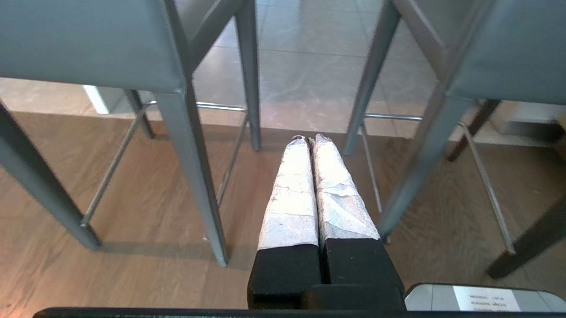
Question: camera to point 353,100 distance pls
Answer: 122.0 cm from the camera.

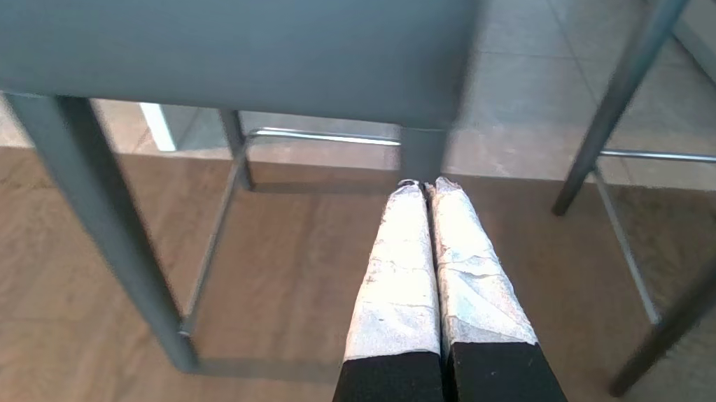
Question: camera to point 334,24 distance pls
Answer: 29.0 cm from the camera.

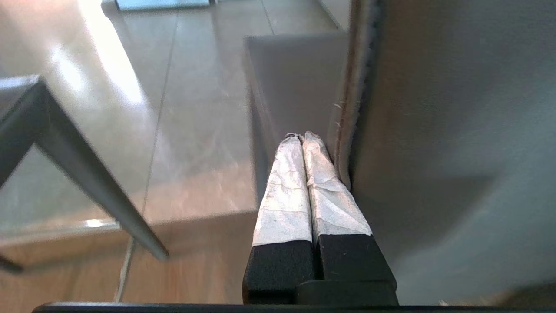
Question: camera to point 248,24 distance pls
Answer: 180.8 cm from the camera.

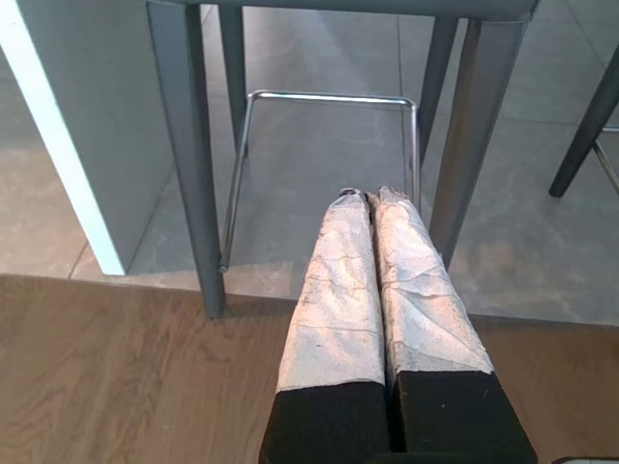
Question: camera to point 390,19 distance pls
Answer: 161.9 cm from the camera.

